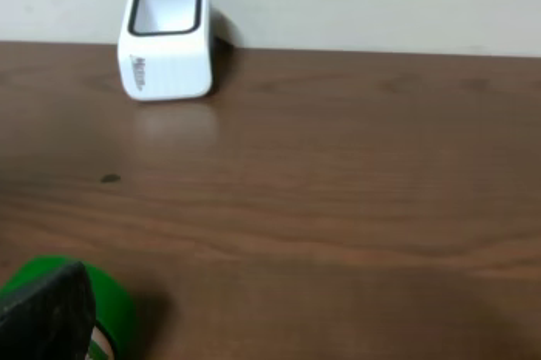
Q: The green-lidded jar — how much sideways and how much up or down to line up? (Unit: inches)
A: left: 4.3in; down: 4.7in
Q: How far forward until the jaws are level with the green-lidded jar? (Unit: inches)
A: 4.1in
